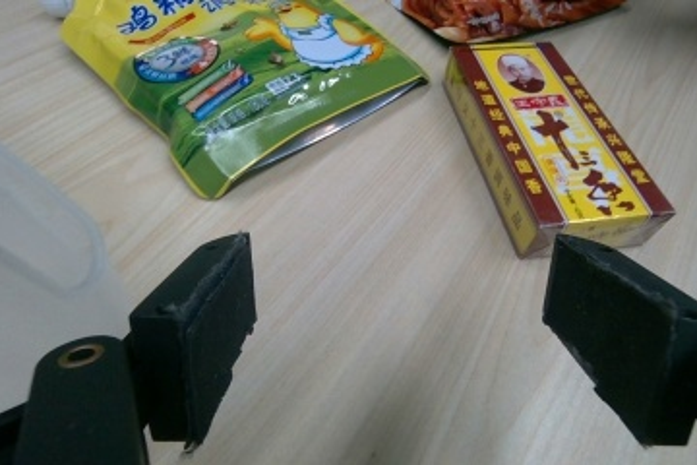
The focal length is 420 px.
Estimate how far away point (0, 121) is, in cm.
20.6
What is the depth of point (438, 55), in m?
0.256
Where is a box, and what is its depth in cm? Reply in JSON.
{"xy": [570, 185], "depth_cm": 16.8}
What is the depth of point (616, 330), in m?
0.074
